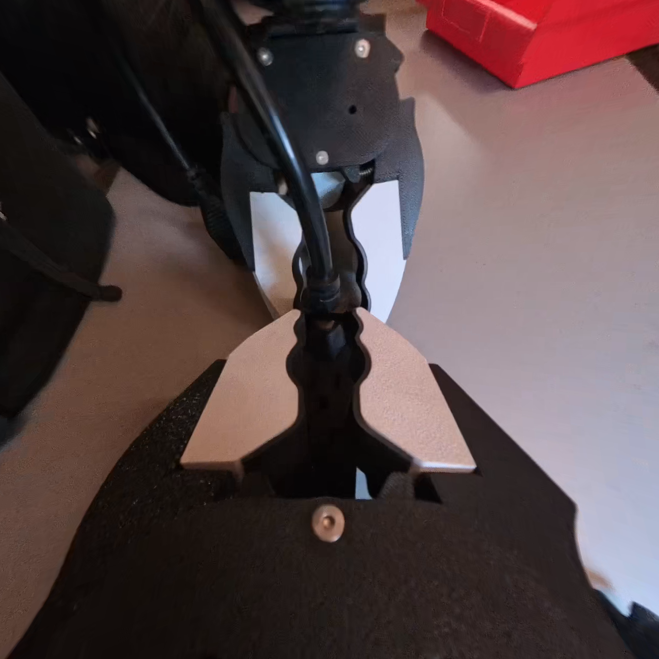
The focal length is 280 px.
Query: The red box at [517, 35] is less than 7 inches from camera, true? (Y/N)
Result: N
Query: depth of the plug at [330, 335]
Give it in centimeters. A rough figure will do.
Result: Roughly 13 centimeters.
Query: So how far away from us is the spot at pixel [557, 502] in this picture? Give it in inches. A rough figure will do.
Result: The spot at pixel [557, 502] sits about 6 inches away.
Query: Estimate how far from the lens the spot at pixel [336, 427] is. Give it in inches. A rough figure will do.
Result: 6 inches, roughly.
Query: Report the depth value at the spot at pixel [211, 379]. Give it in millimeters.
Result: Around 86 millimeters.
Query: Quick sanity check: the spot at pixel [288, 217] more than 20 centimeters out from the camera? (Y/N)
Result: N
